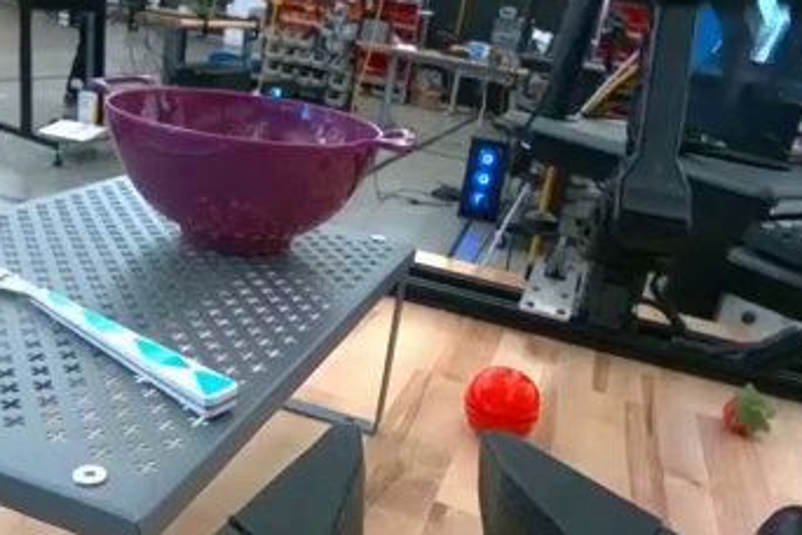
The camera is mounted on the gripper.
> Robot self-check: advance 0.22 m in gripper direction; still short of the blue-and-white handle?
No.
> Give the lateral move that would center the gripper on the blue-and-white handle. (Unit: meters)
Left: 0.073 m.
